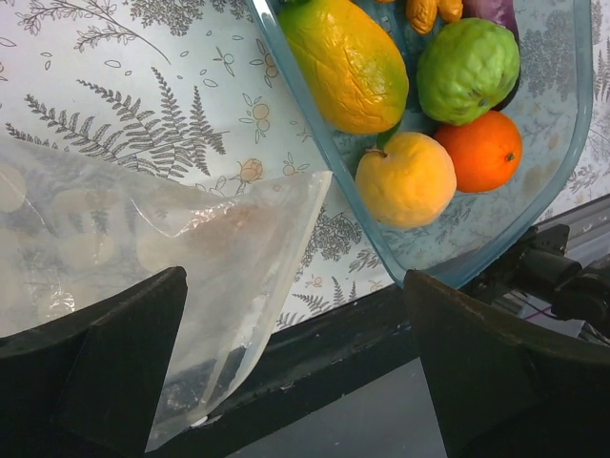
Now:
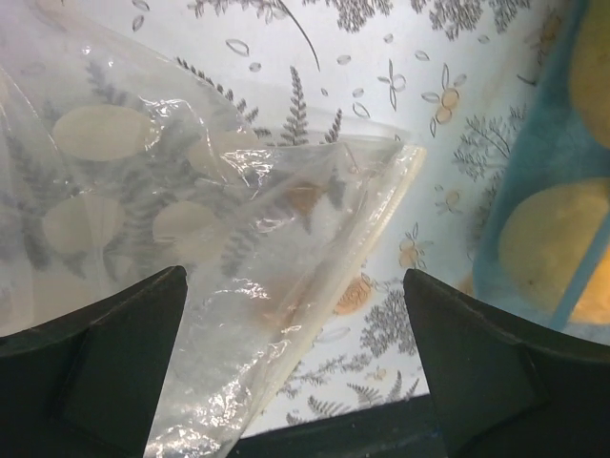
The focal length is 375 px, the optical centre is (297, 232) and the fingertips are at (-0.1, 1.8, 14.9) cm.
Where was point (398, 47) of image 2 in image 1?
[217, 37]
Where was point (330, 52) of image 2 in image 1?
[173, 51]
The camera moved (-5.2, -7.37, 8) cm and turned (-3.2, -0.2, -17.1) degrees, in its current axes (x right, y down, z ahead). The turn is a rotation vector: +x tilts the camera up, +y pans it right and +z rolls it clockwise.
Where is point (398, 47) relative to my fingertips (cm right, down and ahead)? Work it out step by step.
Same point in image 1: (217, 37)
Lens distortion: small
Without the rotation = (217, 37) rotated by (3.2, 0.2, 17.1) degrees = (282, -5)
Parallax in x = 282 - 398 = -116 px
Pixels from centre = 282 - 297 = -15 px
Depth = (focal length × move right - pixels from centre × move ahead) / parallax = (375 × (-5.2) - (-15) × 8) / (-116) = (-1950 - (-120)) / (-116) = -1830 / (-116) = 15.8 cm
Right of the camera = (x - centre x) × depth / focal length = (398 - 297) × 15.8 / 375 = 4.3 cm
Down from the camera = (y - centre y) × depth / focal length = (47 - 232) × 15.8 / 375 = -7.8 cm
From the fingertips = (right, down, depth) - fingertips = (4.3, -7.8, 15.8) - (-0.1, 1.8, 14.9) = (4.4, -9.6, 0.9) cm
Between the fingers? no
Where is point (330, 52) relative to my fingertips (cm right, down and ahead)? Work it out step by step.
Same point in image 1: (173, 51)
Lens distortion: small
Without the rotation = (173, 51) rotated by (3.2, 0.2, 17.1) degrees = (234, -5)
Parallax in x = 234 - 330 = -96 px
Pixels from centre = 234 - 297 = -63 px
Depth = (focal length × move right - pixels from centre × move ahead) / parallax = (375 × (-5.2) - (-63) × 8) / (-96) = (-1950 - (-504)) / (-96) = -1446 / (-96) = 15.1 cm
Right of the camera = (x - centre x) × depth / focal length = (330 - 297) × 15.1 / 375 = 1.3 cm
Down from the camera = (y - centre y) × depth / focal length = (52 - 232) × 15.1 / 375 = -7.2 cm
From the fingertips = (right, down, depth) - fingertips = (1.3, -7.2, 15.1) - (-0.1, 1.8, 14.9) = (1.4, -9.0, 0.2) cm
Between the fingers? no
